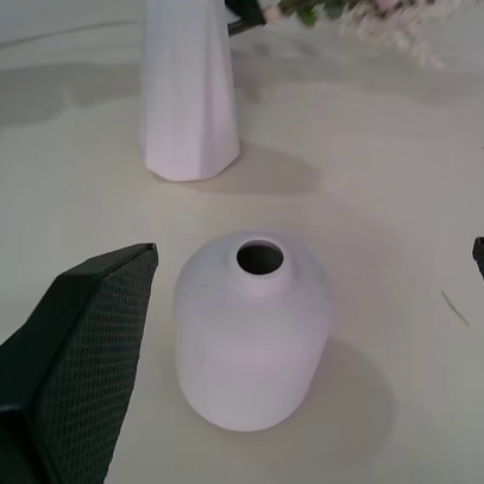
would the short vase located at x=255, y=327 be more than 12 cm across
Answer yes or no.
No
